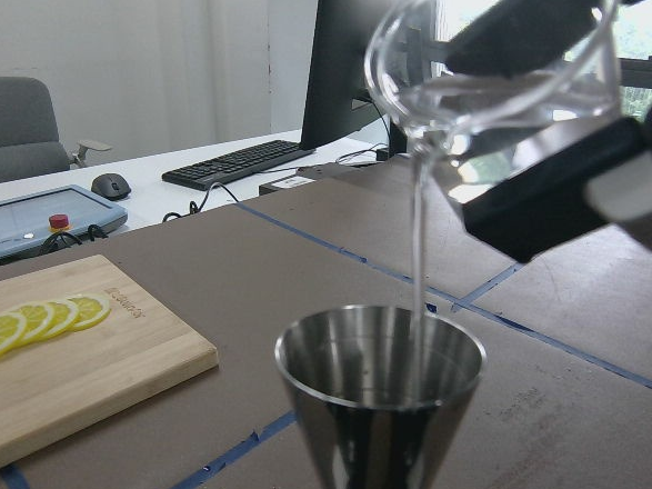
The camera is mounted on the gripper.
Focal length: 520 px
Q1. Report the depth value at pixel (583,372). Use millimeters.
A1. Somewhere near 433 millimeters.

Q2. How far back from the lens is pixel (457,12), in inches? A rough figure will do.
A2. I'd estimate 6 inches.

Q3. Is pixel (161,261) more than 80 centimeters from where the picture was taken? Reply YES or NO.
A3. NO

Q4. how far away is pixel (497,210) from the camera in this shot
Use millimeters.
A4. It's roughly 164 millimeters from the lens.

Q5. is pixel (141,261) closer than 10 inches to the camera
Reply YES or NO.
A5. NO

